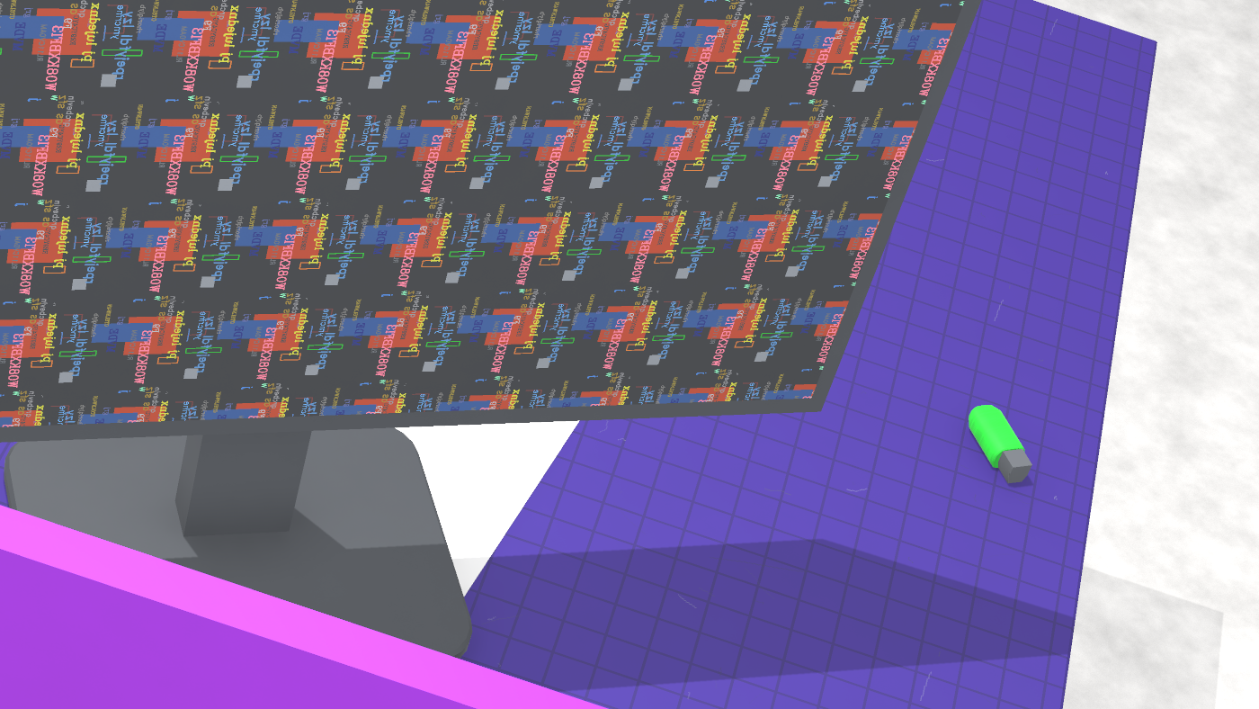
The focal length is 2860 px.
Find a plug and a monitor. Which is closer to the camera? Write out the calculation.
Plug: at (999, 443), depth ≈ 164.8 cm
Monitor: at (420, 251), depth ≈ 134.6 cm
Depths: 134.6 < 164.8
Closer: monitor
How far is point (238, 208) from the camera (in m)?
1.295
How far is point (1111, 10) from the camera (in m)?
3.538
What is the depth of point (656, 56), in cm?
130.1
